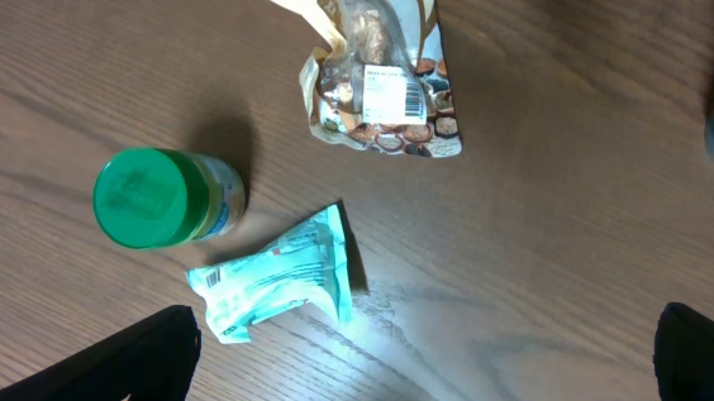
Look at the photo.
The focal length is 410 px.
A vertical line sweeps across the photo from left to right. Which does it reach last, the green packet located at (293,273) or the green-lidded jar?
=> the green packet
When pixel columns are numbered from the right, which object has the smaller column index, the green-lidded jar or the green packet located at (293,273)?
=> the green packet
